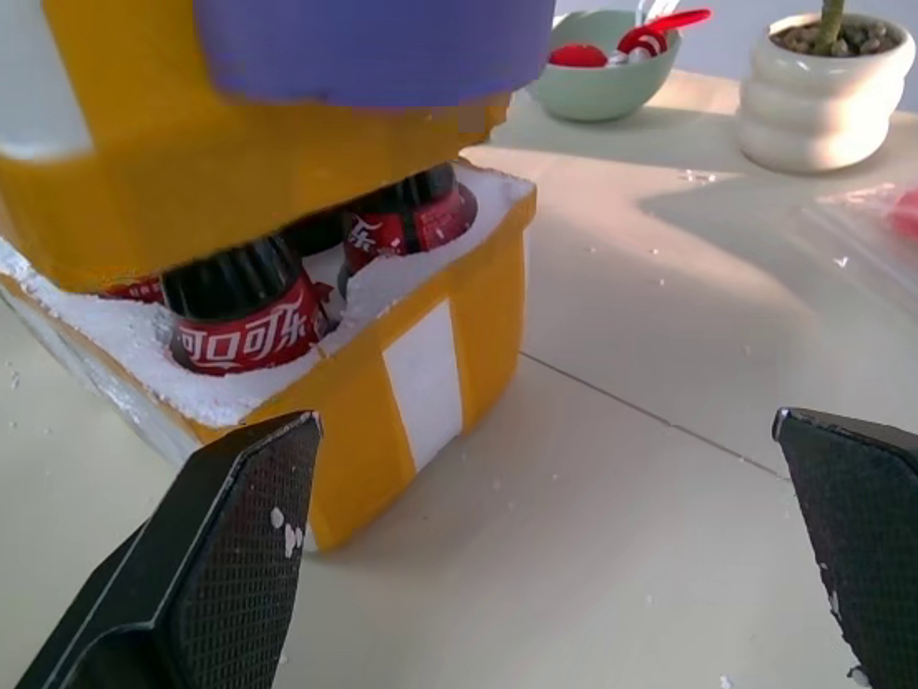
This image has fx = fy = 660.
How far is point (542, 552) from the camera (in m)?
0.258
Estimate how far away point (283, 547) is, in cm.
8.4
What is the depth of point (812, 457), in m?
0.093
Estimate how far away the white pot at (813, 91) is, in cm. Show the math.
Real size ≈ 9.4 cm
Endpoints: (746, 80), (895, 106)
Size in pixels = √((895 − 746)² + (106 − 80)²) = 151 px
Distance from the camera = focal length × real size ÷ size in pixels = 660 × 9.4 ÷ 151 = 41.1 cm
